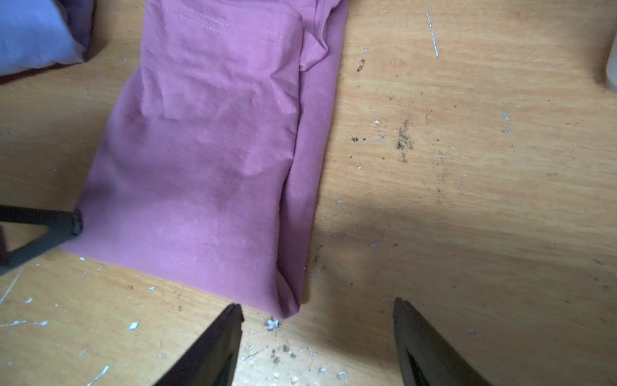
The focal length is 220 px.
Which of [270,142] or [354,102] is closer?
[270,142]

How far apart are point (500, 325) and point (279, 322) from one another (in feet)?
0.426

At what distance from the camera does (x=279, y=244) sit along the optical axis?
144mm

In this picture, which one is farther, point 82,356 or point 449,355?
point 82,356

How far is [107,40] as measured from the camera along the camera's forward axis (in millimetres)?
252

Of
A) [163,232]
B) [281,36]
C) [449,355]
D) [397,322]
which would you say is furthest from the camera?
[281,36]

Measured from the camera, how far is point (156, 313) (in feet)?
0.499

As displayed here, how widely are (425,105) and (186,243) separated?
0.649ft

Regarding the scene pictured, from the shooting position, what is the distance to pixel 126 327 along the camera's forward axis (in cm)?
15.3

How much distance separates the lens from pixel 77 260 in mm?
173

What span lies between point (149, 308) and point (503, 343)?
22.5 cm

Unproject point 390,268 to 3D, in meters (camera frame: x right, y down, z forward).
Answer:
(0.052, 0.046, 0.140)

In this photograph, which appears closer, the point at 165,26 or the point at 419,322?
the point at 419,322

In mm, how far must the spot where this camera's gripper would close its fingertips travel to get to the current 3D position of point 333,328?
50

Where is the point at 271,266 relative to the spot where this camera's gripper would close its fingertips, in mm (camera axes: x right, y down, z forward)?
(-24, -8, 36)

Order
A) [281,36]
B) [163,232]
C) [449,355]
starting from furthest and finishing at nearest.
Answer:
[281,36], [163,232], [449,355]

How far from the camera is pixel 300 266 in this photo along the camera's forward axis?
14.2cm

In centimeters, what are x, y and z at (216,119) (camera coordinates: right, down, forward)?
(-6.9, -5.0, 16.0)

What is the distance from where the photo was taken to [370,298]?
13.6cm

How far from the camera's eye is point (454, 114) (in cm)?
16.6

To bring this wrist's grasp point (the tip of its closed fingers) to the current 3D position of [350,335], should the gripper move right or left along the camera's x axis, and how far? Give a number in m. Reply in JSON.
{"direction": "right", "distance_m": 0.024}

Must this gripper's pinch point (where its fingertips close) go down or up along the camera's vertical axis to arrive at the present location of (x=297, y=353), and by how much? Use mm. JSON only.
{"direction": "down", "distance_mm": 42}

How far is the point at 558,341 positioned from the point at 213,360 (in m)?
0.176

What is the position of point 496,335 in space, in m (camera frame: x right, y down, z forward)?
(0.106, 0.076, 0.122)

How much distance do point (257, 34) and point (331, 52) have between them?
62 millimetres

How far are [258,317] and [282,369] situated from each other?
31 mm

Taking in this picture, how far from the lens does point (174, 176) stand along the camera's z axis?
148 mm
